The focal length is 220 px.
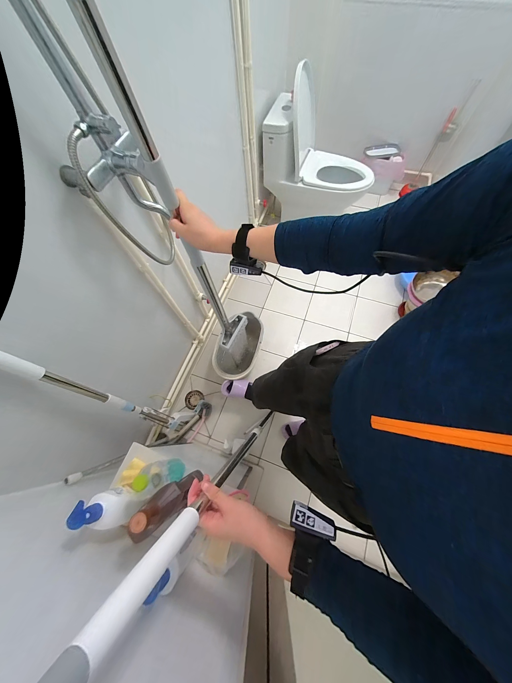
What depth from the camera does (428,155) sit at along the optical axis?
1.69 meters

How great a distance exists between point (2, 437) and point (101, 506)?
1.431ft

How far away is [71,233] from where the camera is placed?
0.65 metres

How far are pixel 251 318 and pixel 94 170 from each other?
1.01m

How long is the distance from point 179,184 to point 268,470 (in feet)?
6.46

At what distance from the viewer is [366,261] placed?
32.6cm

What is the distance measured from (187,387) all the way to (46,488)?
80.0 cm

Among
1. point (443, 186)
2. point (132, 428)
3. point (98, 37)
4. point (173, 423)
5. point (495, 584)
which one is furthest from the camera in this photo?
point (173, 423)

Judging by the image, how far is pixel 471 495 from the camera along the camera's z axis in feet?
0.48

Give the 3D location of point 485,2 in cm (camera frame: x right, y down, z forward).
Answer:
(120.8, -178.1, 118.0)

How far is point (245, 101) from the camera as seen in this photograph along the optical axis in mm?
1124

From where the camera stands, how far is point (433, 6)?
1.23 m

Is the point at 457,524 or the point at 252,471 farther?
the point at 252,471

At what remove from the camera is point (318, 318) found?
5.025 ft

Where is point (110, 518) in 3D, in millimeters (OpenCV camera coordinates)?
(-339, 412, 523)

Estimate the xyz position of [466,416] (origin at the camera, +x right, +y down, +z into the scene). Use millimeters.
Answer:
(146, 52, 155)

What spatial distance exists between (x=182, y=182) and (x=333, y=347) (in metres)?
1.69

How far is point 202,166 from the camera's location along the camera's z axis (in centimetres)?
153.9

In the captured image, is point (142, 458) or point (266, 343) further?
point (266, 343)

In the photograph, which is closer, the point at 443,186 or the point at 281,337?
the point at 443,186

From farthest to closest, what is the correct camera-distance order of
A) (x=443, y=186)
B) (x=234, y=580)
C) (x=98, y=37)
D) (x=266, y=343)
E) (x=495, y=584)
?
(x=266, y=343), (x=234, y=580), (x=98, y=37), (x=443, y=186), (x=495, y=584)

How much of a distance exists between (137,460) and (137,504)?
0.523ft

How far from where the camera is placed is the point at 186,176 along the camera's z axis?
1573 millimetres
